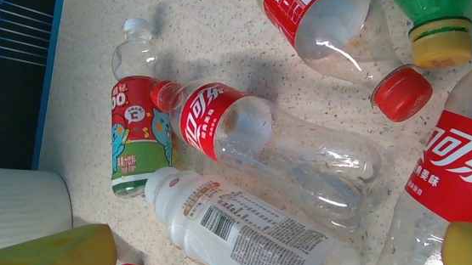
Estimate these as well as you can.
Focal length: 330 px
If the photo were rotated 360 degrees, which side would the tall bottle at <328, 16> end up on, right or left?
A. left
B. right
B. right
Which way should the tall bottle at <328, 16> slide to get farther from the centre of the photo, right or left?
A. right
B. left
A. right
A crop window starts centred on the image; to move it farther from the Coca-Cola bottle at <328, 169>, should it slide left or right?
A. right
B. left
B. left
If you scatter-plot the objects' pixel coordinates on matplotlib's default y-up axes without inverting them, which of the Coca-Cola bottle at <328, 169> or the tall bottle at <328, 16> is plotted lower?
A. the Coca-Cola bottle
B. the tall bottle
B. the tall bottle
